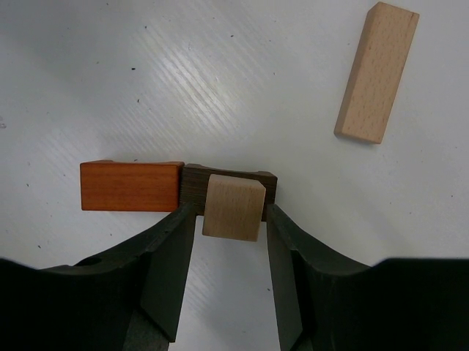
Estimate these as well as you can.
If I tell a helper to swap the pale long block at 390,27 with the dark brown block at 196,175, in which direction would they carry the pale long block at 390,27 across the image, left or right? left
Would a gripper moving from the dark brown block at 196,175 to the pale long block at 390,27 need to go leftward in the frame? no
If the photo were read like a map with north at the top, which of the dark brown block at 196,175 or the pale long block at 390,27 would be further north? the pale long block
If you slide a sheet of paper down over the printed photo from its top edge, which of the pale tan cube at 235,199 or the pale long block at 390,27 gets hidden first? the pale long block
